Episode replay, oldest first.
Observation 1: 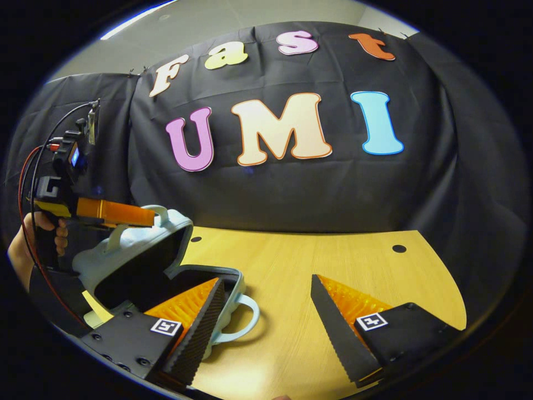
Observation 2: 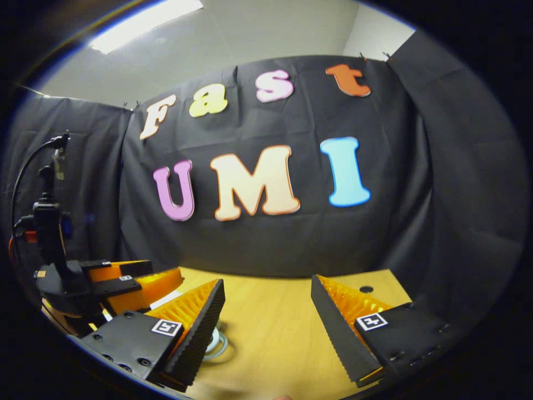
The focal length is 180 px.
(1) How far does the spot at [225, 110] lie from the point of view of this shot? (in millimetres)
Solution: 784 mm
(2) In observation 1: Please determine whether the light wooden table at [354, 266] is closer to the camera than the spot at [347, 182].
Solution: yes
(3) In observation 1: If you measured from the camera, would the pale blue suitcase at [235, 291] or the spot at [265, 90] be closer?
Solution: the pale blue suitcase at [235, 291]
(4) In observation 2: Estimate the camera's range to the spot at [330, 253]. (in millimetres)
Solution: 692 mm
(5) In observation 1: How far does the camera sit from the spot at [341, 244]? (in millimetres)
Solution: 620 mm
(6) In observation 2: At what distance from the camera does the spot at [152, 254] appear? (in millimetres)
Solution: 879 mm
